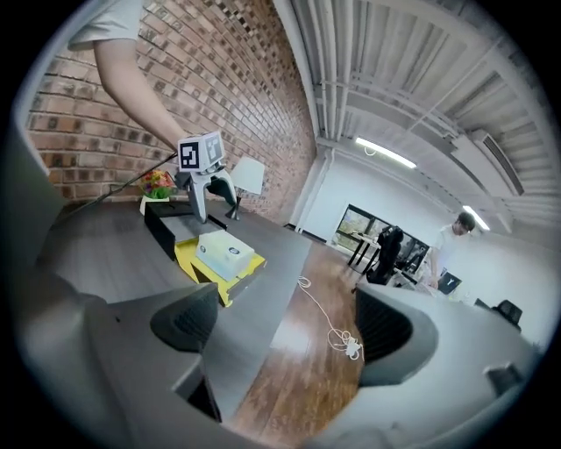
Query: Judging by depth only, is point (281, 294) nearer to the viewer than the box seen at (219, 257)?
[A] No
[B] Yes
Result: A
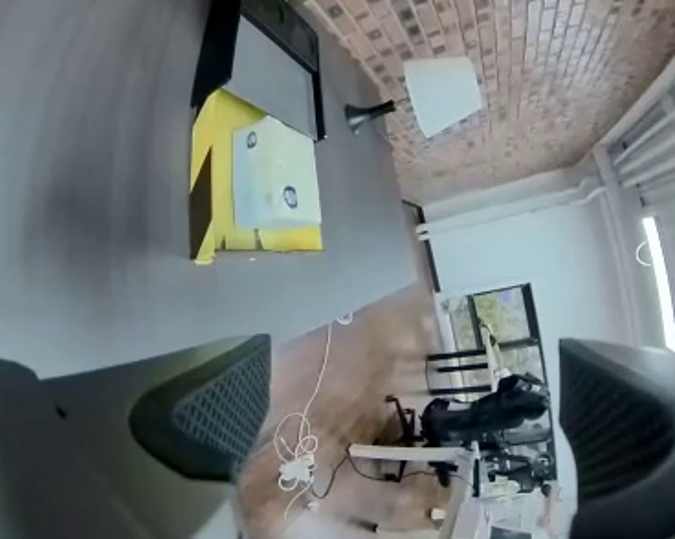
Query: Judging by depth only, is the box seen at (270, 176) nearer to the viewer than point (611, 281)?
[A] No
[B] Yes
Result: B
